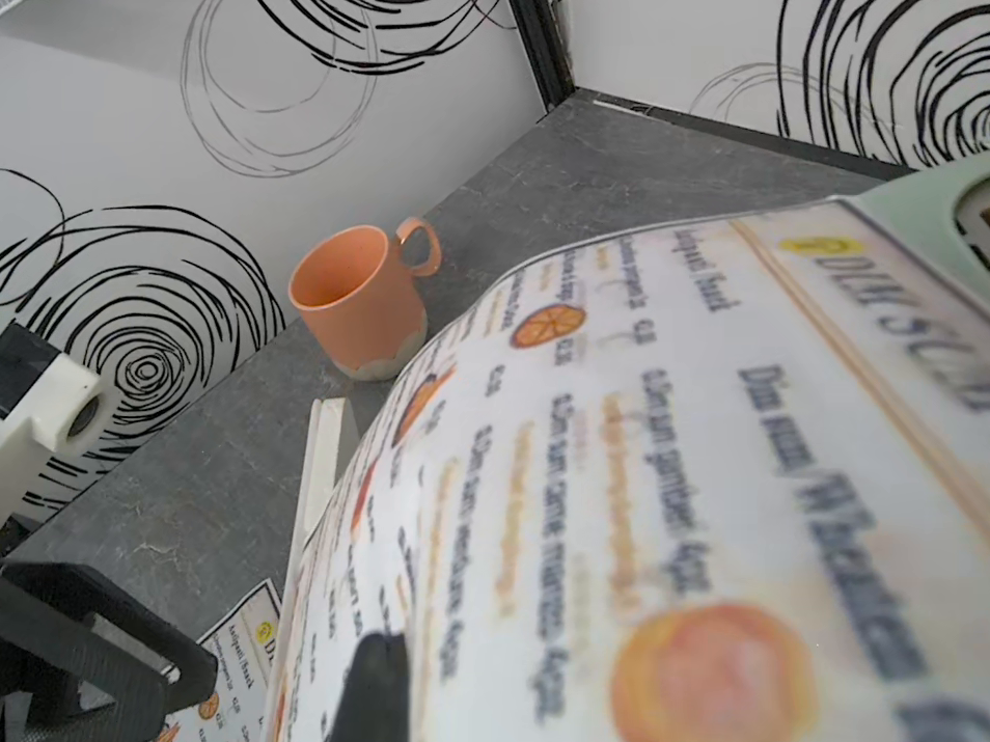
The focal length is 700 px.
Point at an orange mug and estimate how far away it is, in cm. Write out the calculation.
Pixel: (380, 336)
Edge pixels: (315, 338), (440, 252)
Size in pixels = √((440 − 315)² + (338 − 252)²) = 152 px
True size ≈ 12.4 cm
Distance = focal length × true size ÷ size in pixels = 700 × 12.4 ÷ 152 = 57.1 cm
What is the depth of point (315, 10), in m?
0.67
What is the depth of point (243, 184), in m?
0.69
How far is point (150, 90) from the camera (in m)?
0.62
